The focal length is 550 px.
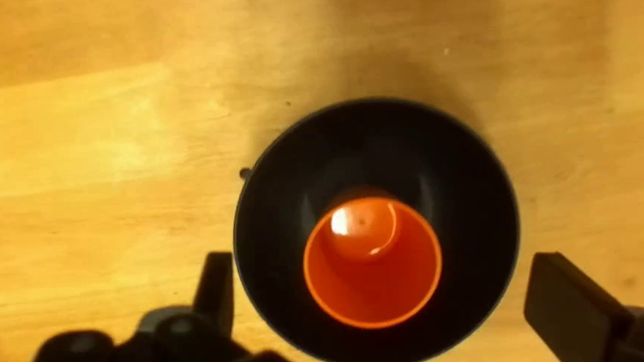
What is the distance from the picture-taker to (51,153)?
0.391 m

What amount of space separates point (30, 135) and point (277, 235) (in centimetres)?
19.5

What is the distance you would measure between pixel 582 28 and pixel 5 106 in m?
0.394

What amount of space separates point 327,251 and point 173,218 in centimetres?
11.8

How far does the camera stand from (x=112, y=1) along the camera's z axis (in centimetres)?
36.6

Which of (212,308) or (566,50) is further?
(566,50)

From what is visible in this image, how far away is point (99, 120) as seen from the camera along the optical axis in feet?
1.263

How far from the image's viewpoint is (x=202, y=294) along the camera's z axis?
0.129 meters

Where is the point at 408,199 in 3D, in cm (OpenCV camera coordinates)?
(6.1, 1.3, 39.6)

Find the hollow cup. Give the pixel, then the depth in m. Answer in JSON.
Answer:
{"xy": [372, 290], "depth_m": 0.365}

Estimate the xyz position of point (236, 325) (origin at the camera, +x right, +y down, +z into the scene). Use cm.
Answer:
(-6.8, 11.5, 42.4)

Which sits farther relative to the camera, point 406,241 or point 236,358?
point 406,241

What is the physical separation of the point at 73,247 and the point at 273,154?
7.59 inches

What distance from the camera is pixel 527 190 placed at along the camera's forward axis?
0.395 metres

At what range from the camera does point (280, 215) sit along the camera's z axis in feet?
1.254

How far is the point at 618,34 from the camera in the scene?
36.9 centimetres

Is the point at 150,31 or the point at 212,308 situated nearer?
the point at 212,308

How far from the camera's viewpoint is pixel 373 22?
0.368m
